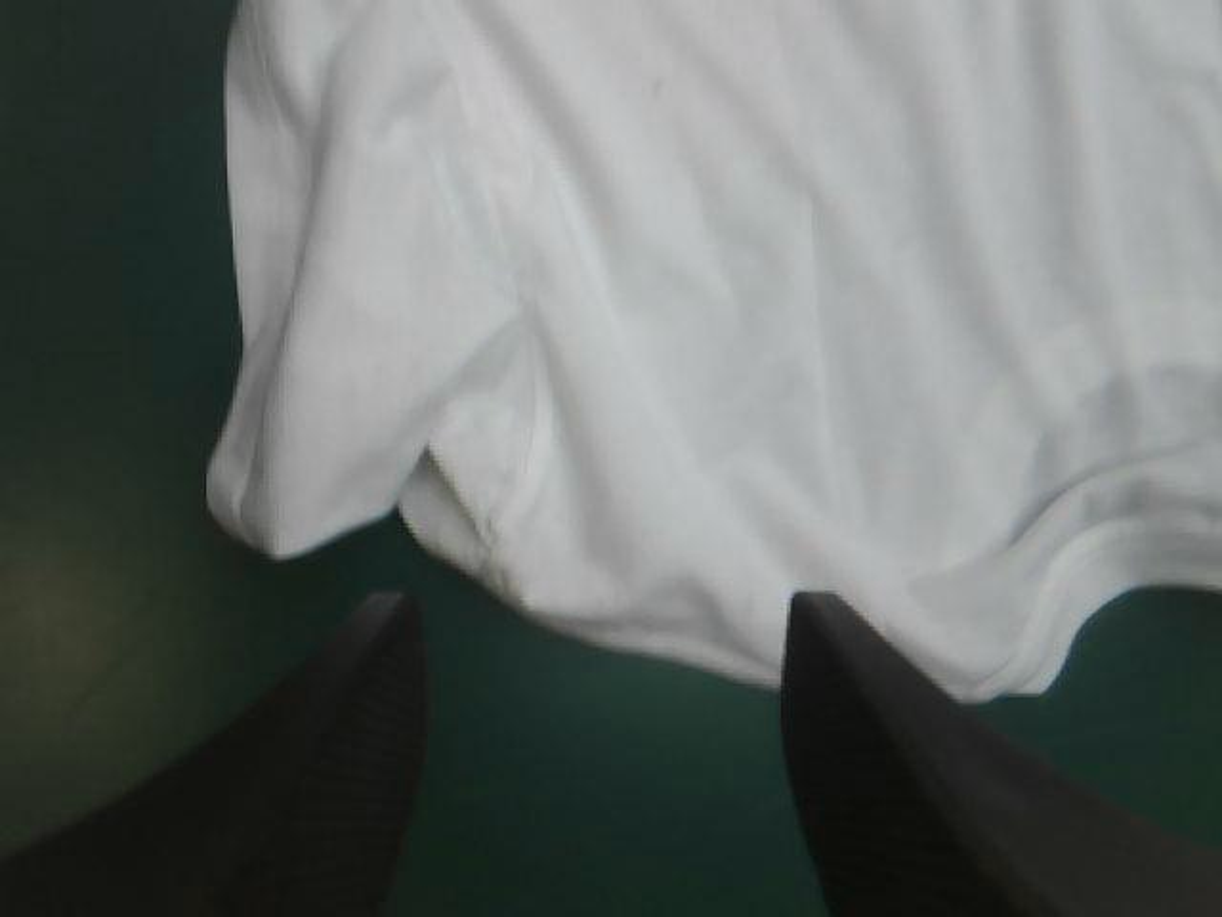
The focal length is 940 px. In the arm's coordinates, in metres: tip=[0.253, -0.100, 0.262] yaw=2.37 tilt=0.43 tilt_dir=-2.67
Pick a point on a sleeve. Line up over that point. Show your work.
Sleeve: at (323, 421)
Spot straight below the gripper: (533, 545)
Error right in the image ≈ -0.056 m
Error up in the image ≈ 0.038 m
Image right, in the arm's axes = (cos(yaw), sin(yaw)) = (cos(2.37), sin(2.37)) = (-0.717, 0.697)
Image up, in the arm's axes = (-sin(yaw), cos(yaw)) = (-0.697, -0.717)
Move = error right × image right + error up × image up = -0.056 × (-0.717, 0.697) + 0.038 × (-0.697, -0.717) = (0.014, -0.066) m
Goal = tip + move = (0.253, -0.100) + (0.014, -0.066) = (0.267, -0.166) m
Length of the move = √(0.014² + (-0.066)²) = 0.067 m
Lined up to begin with (within 0.02 m)? 0.067 ≥ 0.02, so no
